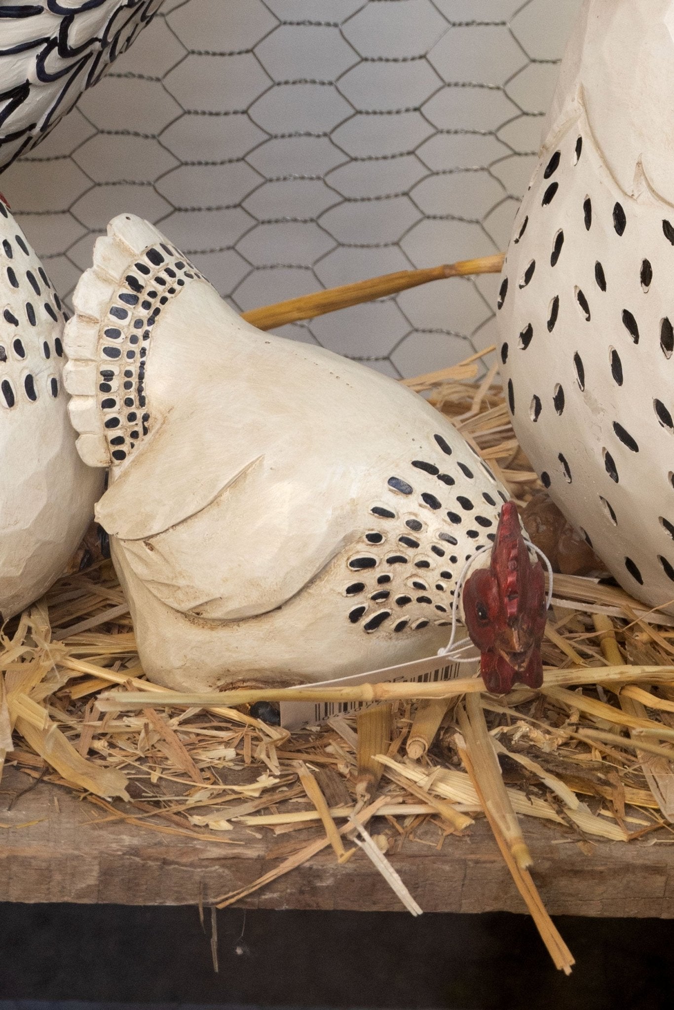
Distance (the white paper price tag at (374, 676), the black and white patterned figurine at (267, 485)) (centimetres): 5.5
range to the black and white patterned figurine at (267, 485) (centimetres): 38.2
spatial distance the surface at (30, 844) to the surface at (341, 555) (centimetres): 10.2
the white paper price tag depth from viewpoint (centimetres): 38.6
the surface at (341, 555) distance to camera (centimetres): 38.3
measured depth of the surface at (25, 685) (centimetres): 41.0
